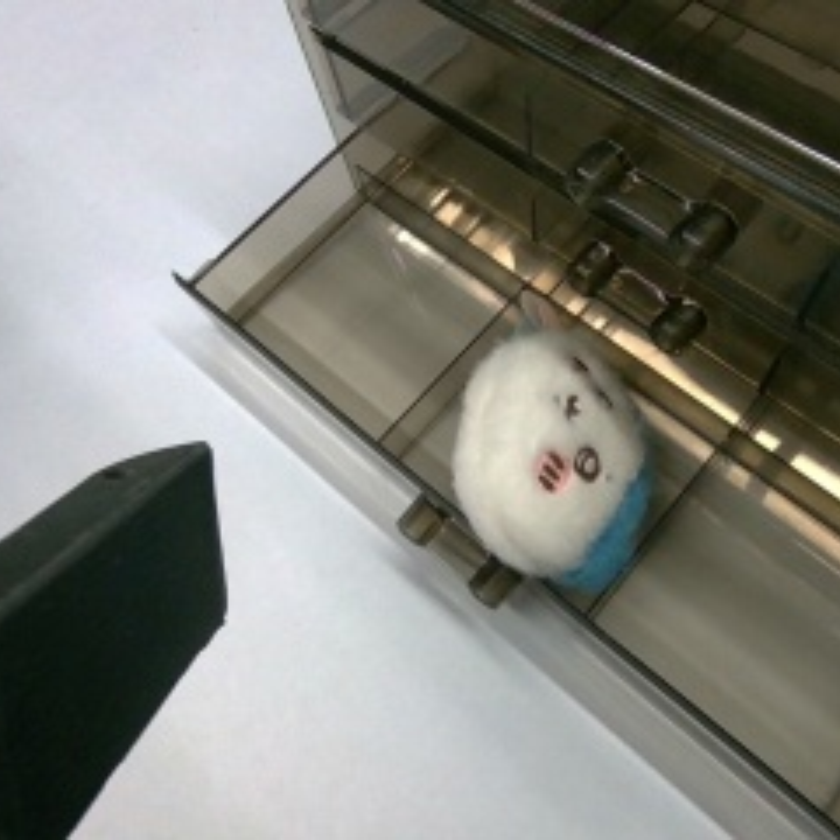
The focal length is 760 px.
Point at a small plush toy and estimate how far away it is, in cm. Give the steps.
Pixel: (551, 446)
Edge pixels: (553, 330), (553, 575)
Size in the image = 575 - 330 = 245 px
Real size ≈ 5.9 cm
Distance from the camera = focal length * real size / size in the image = 760 * 5.9 / 245 = 18.3 cm
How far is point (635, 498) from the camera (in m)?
0.181
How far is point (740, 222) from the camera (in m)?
0.143
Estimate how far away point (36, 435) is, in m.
0.233
